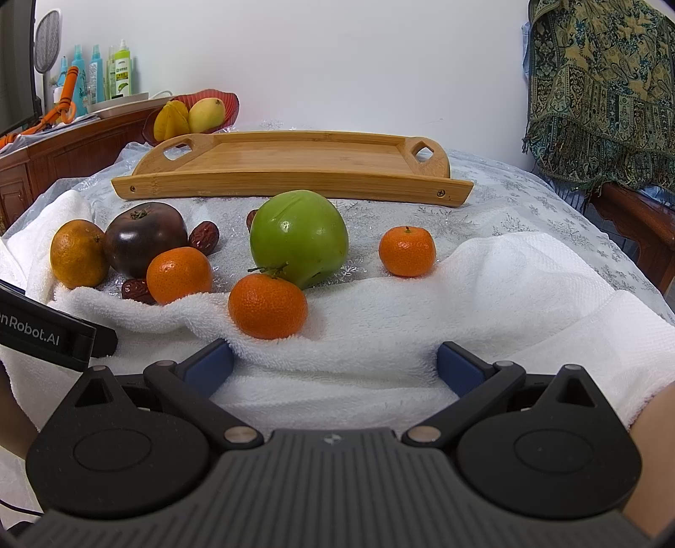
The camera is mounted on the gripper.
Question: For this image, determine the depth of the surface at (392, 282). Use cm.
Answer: Somewhere near 19 centimetres.

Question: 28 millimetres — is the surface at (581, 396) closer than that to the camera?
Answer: No.

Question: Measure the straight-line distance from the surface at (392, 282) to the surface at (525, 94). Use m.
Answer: Roughly 0.75 metres in a straight line.

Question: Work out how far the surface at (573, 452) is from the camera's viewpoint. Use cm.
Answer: Estimated at 4 centimetres.

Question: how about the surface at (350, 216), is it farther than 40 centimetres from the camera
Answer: No.

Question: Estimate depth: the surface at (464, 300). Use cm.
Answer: Roughly 17 centimetres from the viewpoint.

